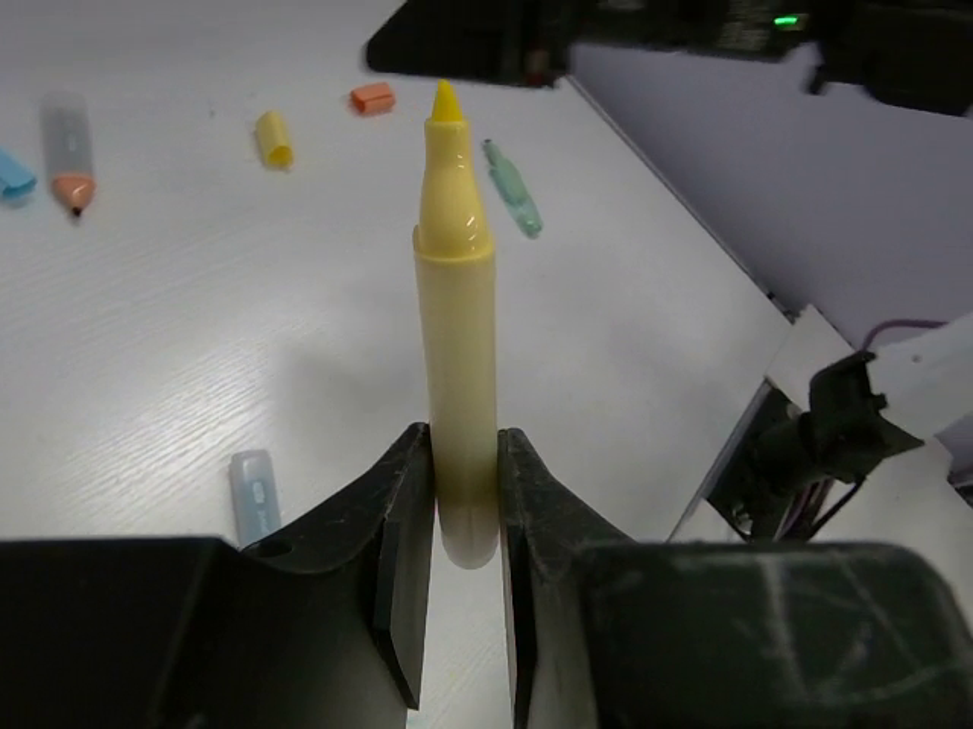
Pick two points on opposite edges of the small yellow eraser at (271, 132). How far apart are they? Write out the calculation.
Real span ≈ 4.5 cm
Edge pixels: (267, 113), (280, 167)
Apparent span = √((280 − 267)² + (167 − 113)²) = 56 px
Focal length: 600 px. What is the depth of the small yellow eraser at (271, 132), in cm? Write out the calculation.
Distance from the camera = focal length × real span ÷ apparent span = 600 × 4.5 ÷ 56 = 48.2 cm
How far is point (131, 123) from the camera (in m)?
0.43
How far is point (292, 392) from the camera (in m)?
0.40
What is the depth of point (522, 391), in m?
0.49
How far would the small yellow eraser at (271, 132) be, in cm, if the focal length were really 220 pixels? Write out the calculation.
Distance from the camera = focal length × real span ÷ apparent span = 220 × 4.5 ÷ 56 = 17.7 cm
